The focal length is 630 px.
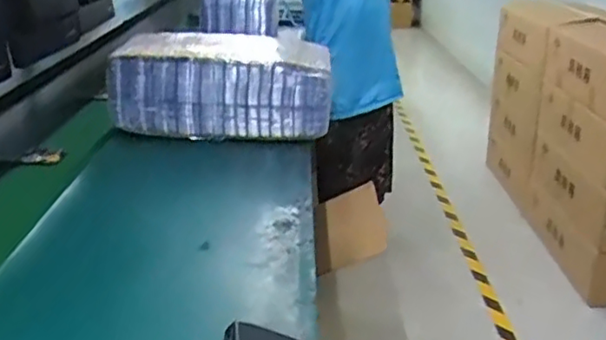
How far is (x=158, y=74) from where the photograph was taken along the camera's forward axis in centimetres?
108.6

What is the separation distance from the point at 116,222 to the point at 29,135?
93.5 centimetres

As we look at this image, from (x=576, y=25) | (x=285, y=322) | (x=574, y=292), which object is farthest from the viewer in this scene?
(x=576, y=25)

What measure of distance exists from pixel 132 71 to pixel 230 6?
2.374 ft

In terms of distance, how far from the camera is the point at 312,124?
112.2cm

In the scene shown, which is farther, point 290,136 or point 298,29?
point 298,29

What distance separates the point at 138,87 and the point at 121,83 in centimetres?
2.8

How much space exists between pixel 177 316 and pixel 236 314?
64 millimetres

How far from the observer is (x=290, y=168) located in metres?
1.048

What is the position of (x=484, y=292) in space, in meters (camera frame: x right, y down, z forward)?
(0.641, 0.435, 2.242)

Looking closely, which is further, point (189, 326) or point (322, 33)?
point (322, 33)

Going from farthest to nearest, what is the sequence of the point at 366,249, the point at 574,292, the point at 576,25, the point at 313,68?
the point at 576,25
the point at 574,292
the point at 366,249
the point at 313,68

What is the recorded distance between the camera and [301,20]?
2019mm

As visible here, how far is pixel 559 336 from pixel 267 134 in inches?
59.33

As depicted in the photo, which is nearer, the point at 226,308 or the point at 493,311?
the point at 226,308

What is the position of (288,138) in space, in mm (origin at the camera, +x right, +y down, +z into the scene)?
(-26, -57, 1139)

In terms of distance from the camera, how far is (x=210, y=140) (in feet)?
3.753

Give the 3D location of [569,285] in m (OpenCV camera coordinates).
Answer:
(0.918, 0.400, 2.185)

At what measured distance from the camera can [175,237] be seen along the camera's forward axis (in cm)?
80.2

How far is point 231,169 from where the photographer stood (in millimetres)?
1004

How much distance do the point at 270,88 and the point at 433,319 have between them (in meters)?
1.303

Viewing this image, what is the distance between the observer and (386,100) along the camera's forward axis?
2.103 metres

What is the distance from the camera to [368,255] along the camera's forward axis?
1.916m
